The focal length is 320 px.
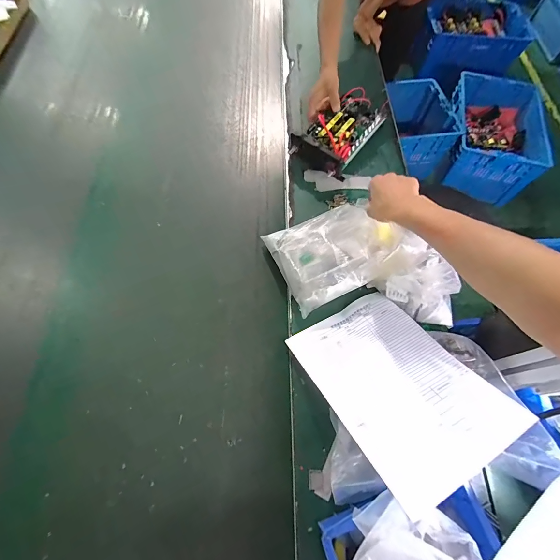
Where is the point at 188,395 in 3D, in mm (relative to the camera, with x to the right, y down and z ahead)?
(-149, 189, 519)

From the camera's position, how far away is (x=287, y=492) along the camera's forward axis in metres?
0.48

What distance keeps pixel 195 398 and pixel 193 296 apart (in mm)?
176

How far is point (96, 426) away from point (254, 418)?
24.7 cm

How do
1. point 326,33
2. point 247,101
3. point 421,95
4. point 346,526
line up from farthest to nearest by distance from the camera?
point 421,95
point 247,101
point 326,33
point 346,526

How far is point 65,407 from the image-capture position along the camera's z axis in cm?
50.7

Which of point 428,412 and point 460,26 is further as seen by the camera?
point 460,26

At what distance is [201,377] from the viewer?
52.8 centimetres

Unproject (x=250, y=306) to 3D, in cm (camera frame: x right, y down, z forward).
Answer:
(-5.5, 5.0, 59.0)

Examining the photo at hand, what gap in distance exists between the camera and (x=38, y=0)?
97.8 cm

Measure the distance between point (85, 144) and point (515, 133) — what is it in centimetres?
188.7

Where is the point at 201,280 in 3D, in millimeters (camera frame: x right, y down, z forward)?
(-146, 0, 596)

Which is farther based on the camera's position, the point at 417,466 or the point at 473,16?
the point at 473,16

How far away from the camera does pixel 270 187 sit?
70.0 centimetres

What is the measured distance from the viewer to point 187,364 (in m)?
0.54

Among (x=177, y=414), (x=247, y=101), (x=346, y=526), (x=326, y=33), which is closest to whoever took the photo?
(x=346, y=526)

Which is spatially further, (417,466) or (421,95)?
(421,95)

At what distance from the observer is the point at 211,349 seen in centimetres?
54.5

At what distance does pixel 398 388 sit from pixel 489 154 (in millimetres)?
1354

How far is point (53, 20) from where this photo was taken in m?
0.93

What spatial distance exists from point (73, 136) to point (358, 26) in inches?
33.09

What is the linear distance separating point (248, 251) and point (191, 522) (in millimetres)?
442

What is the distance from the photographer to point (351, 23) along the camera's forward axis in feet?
3.09
